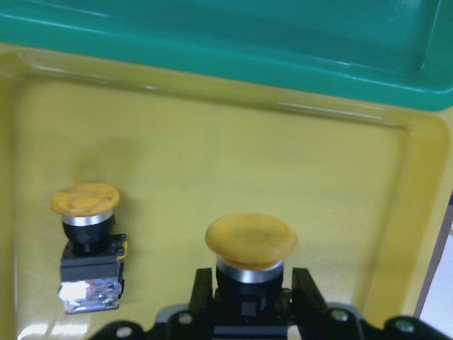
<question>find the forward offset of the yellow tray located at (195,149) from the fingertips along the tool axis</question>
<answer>Roughly 72 millimetres.</answer>
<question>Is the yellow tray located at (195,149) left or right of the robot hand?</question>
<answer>Left.</answer>
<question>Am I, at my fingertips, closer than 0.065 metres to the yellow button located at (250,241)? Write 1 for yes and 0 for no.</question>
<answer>1</answer>
